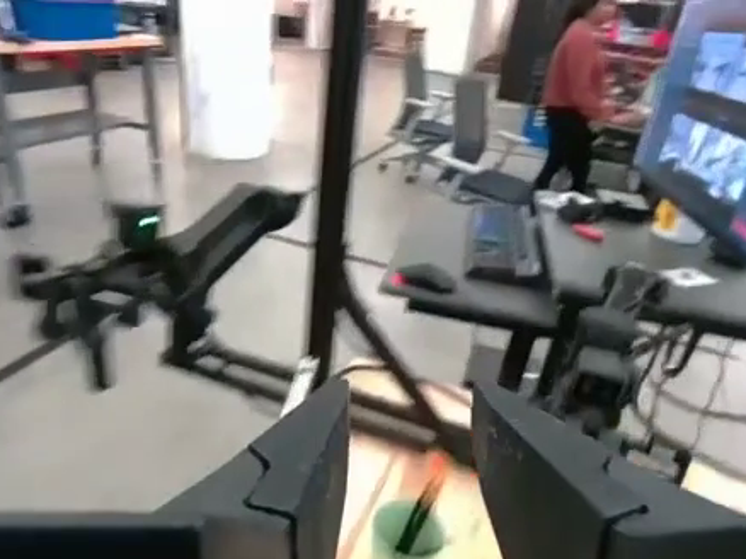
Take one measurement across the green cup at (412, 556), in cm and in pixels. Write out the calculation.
True span: about 6.3 cm
Edges: (373, 556), (436, 556)
Span in the image = 436 - 373 = 63 px
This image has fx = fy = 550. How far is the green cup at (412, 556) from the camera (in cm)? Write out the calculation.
Distance from the camera = focal length * true span / span in the image = 550 * 6.3 / 63 = 55.0 cm
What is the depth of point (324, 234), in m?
0.709
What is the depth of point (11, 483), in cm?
164.4
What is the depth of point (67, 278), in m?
0.674
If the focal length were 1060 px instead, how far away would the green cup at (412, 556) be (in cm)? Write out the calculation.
Distance from the camera = focal length * true span / span in the image = 1060 * 6.3 / 63 = 106.0 cm
